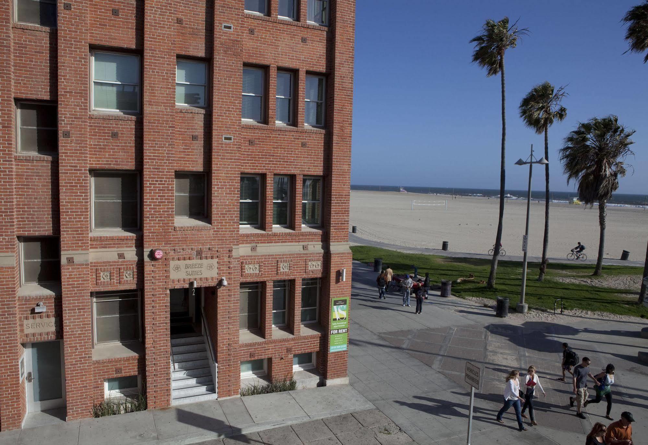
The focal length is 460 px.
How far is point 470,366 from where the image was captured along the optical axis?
10688 millimetres

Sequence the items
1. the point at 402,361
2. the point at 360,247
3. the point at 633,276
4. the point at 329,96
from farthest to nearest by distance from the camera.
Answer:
the point at 360,247, the point at 633,276, the point at 402,361, the point at 329,96

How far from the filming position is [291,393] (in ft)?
47.6

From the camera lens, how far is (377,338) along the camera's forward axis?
788 inches

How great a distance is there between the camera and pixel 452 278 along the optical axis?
3206 centimetres

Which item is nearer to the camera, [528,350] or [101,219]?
[101,219]

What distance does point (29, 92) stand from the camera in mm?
11383

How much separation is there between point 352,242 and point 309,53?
3508 centimetres

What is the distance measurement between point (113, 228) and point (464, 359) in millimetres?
13475

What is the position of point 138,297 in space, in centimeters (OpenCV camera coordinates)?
(-537, 216, 1328)

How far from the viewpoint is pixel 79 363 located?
12141mm

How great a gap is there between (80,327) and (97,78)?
21.7 feet

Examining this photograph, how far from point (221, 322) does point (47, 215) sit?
5.47 m

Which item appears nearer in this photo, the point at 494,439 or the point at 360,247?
the point at 494,439

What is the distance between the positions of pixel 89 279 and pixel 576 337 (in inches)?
799

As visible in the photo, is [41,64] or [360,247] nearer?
[41,64]

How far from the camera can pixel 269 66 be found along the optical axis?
13836 millimetres

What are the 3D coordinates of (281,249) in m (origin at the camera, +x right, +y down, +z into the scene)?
(-1.34, 0.86, 14.49)

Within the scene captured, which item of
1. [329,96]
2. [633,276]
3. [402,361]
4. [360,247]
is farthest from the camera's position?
[360,247]

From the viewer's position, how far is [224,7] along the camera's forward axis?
42.2ft

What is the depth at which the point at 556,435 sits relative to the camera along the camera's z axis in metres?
12.6

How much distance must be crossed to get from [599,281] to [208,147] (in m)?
30.3

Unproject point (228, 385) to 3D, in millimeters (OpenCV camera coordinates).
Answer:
(-2890, 4928, 13859)
